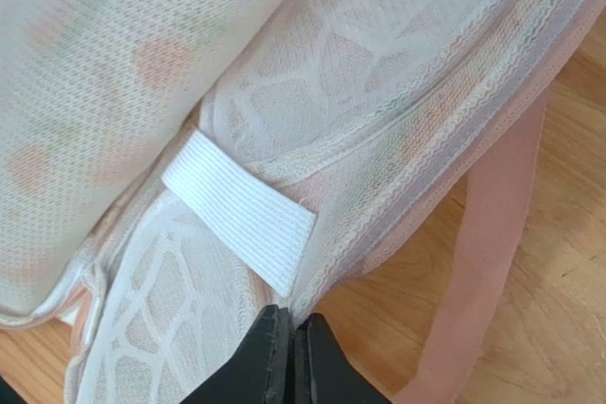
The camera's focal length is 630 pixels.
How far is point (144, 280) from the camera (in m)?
0.259
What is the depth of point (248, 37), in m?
0.225
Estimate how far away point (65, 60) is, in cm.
22.8
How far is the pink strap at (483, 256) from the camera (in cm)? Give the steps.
Actual size ≈ 2.2 cm
Edges: (454, 246), (510, 265)
Size in the image = √((510 - 454)² + (265 - 246)²) = 59 px
Depth = focal length · actual size / size in the image = 630 · 2.2 / 59 = 23.5 cm
